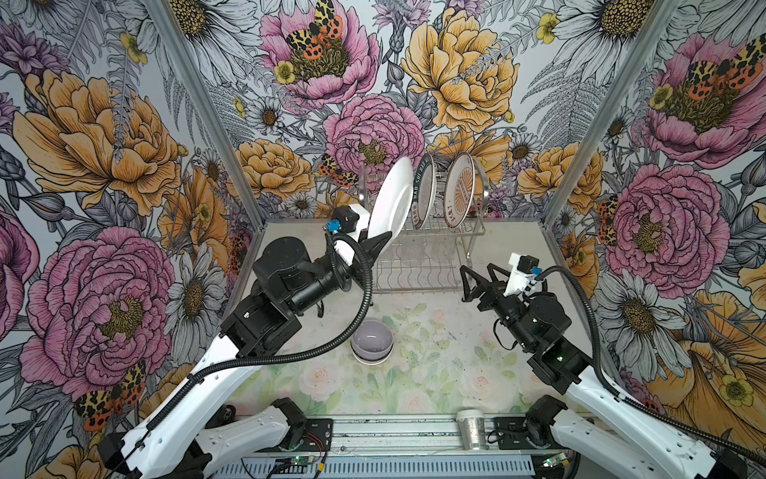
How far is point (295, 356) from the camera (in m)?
0.372
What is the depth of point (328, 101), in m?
0.933
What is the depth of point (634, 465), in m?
0.507
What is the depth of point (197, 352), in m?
0.881
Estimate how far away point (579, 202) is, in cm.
108.8
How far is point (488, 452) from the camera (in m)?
0.732
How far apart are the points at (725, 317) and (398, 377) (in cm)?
73.4
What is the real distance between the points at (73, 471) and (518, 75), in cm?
133.7
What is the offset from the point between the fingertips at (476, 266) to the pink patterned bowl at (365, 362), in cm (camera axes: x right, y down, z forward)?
-26.9, 26.0, 9.3
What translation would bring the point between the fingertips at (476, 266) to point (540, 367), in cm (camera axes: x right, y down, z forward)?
7.2, 17.4, -16.4
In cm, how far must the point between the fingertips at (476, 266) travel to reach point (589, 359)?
27.9
